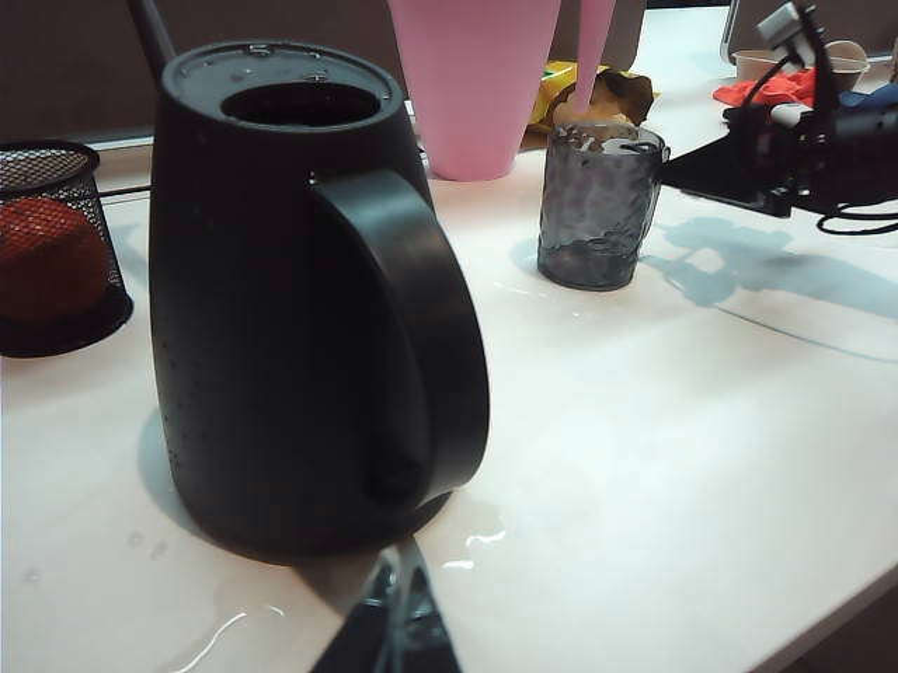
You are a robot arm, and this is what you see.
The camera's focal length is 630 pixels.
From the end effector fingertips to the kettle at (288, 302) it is 5 in.
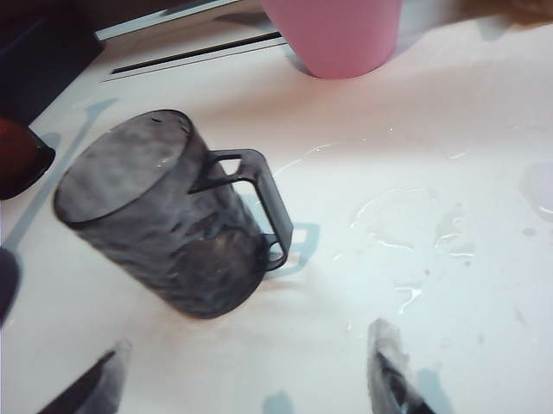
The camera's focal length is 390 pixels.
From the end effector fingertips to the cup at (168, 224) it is 4 in.
